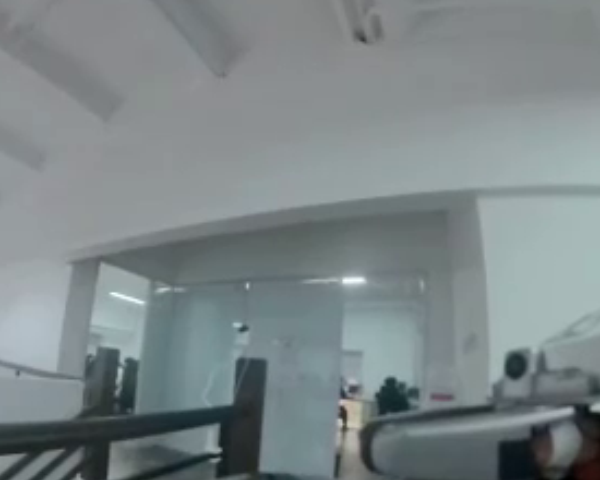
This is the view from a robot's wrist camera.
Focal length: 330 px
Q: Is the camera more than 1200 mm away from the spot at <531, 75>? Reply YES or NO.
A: YES
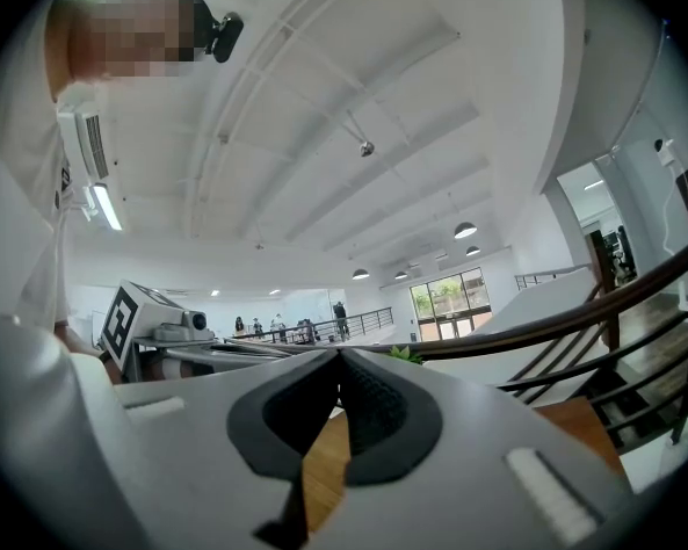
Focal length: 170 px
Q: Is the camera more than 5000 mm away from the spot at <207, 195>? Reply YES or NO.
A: NO
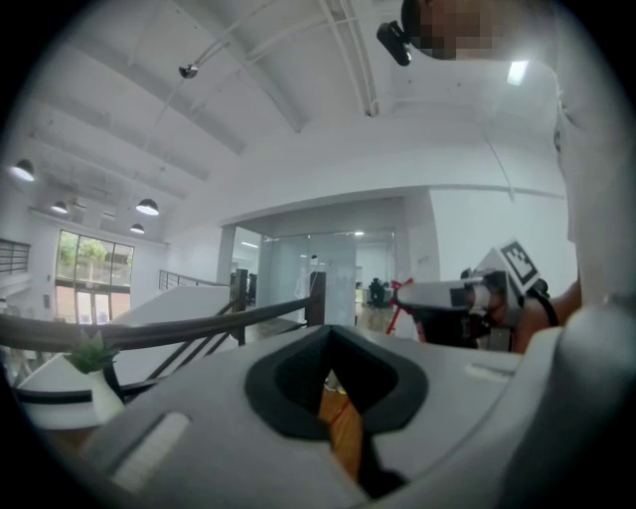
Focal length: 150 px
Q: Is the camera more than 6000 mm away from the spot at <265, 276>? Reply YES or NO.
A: NO
